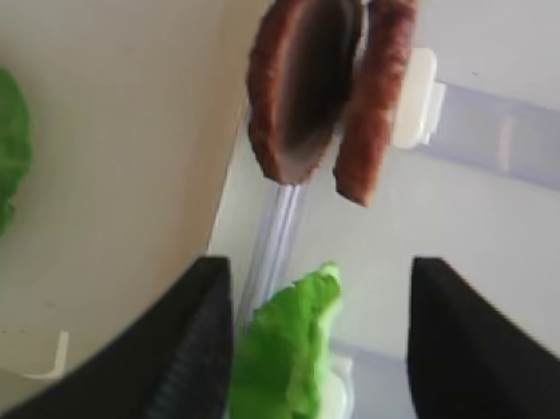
Pixel column 10, row 139 is farther from the camera than pixel column 362, row 128 by 8.5cm.
In this photo, of pixel column 280, row 58 and pixel column 183, row 58, the one closer to the camera is pixel column 280, row 58.
Pixel column 221, row 62 lies at a distance from pixel column 183, row 58 of about 1.7cm.
In the real scene, pixel column 362, row 128 and pixel column 10, row 139 are separated by 16.5cm, point to point.
Depth comparison of pixel column 221, row 62 and pixel column 281, row 20: the farther is pixel column 221, row 62.
